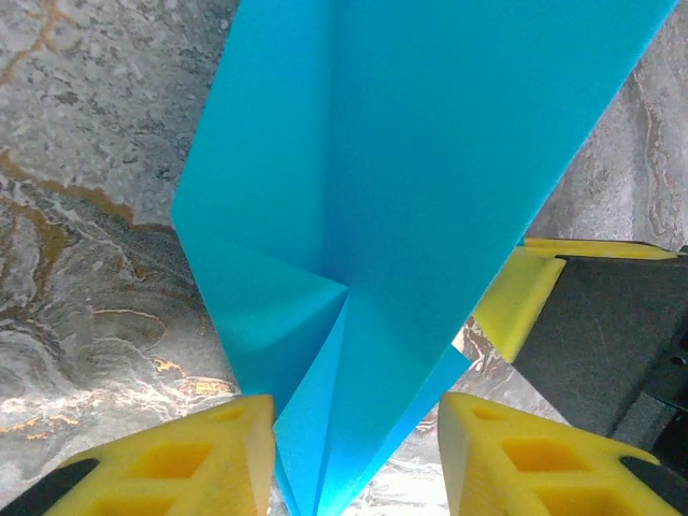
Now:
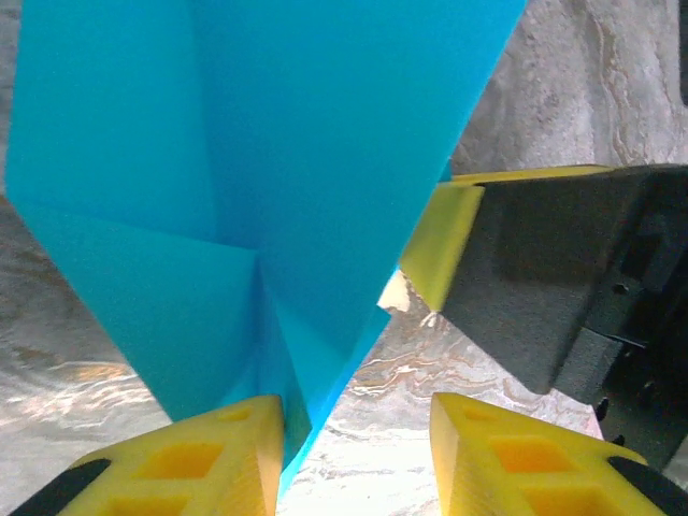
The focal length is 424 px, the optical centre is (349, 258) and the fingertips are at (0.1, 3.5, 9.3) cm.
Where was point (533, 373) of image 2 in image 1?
[593, 427]
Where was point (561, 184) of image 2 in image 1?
[636, 266]
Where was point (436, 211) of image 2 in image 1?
[518, 274]
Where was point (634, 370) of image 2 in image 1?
[685, 435]
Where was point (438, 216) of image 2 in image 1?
[516, 279]
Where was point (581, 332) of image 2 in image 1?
[639, 395]
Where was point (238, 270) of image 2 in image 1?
[329, 301]
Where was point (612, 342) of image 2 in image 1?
[666, 407]
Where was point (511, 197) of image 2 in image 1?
[589, 271]
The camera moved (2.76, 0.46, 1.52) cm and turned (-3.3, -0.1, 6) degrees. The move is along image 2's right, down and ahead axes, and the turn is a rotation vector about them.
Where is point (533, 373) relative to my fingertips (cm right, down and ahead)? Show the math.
Match in image 1: (593, 427)
Lens distortion: small
Without the rotation = (593, 427) rotated by (3.3, 0.1, -6) degrees = (604, 374)
Parallax in x = 604 − 533 = 71 px
Pixels from centre = 604 − 349 = 255 px
Depth = (focal length × move right − pixels from centre × move ahead) ÷ parallax = (424 × 2.76 − 255 × 1.52) ÷ 71 = (1170.24 − 387.6) ÷ 71 = 782.64 ÷ 71 = 11.0 cm
Right of the camera = (x − centre x) × depth ÷ focal length = (533 − 349) × 11.0 ÷ 424 = 4.8 cm
Down from the camera = (y − centre y) × depth ÷ focal length = (373 − 258) × 11.0 ÷ 424 = 3.0 cm
Offset = (right, down, depth) − fingertips = (4.8, 3.0, 11.0) − (0.1, 3.5, 9.3) = (4.7, -0.5, 1.7) cm
Would closing now pinch that exact spot? no
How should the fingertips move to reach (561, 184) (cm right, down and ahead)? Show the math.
Match in image 1: (636, 266)
Lens distortion: small
Without the rotation = (636, 266) rotated by (3.3, 0.1, -6) degrees = (636, 211)
Parallax in x = 636 − 561 = 75 px
Pixels from centre = 636 − 349 = 287 px
Depth = (focal length × move right − pixels from centre × move ahead) ÷ parallax = (424 × 2.76 − 287 × 1.52) ÷ 75 = (1170.24 − 436.24) ÷ 75 = 734 ÷ 75 = 9.8 cm
Right of the camera = (x − centre x) × depth ÷ focal length = (561 − 349) × 9.8 ÷ 424 = 4.9 cm
Down from the camera = (y − centre y) × depth ÷ focal length = (184 − 258) × 9.8 ÷ 424 = -1.7 cm
Offset = (right, down, depth) − fingertips = (4.9, -1.7, 9.8) − (0.1, 3.5, 9.3) = (4.8, -5.2, 0.5) cm
Would closing now pinch that exact spot? no
